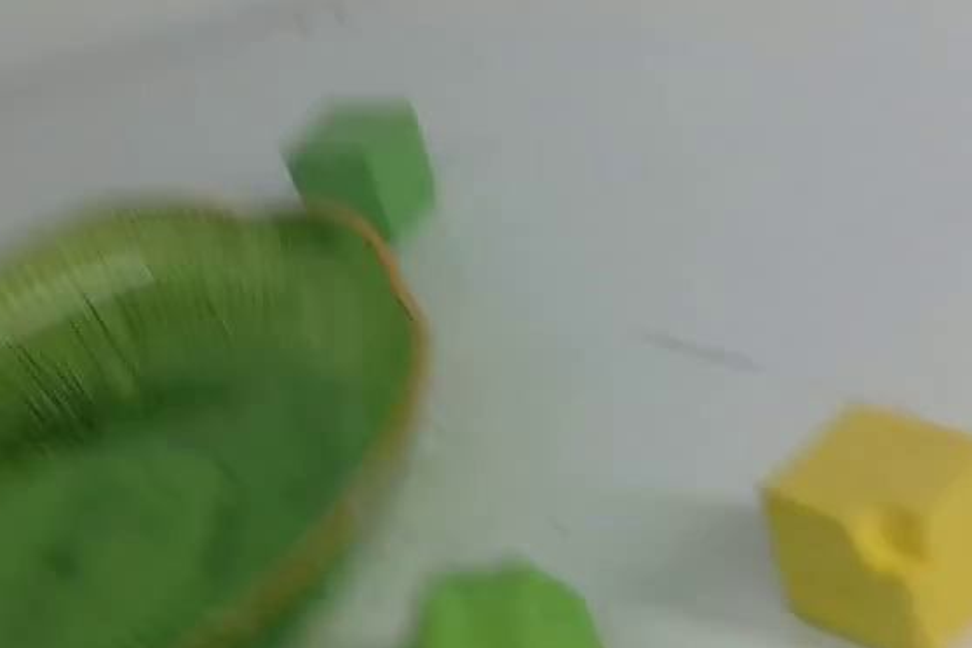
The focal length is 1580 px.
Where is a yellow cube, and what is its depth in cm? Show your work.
Position in the image: (892, 504)
Endpoints: (846, 636), (931, 424)
Size in pixels = √((931 − 846)² + (636 − 424)²) = 228 px
Actual size ≈ 4.7 cm
Depth = focal length × actual size ÷ size in pixels = 1580 × 4.7 ÷ 228 = 32.6 cm
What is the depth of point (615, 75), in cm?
59.1
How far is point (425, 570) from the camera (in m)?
0.404
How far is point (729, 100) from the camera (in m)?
0.546
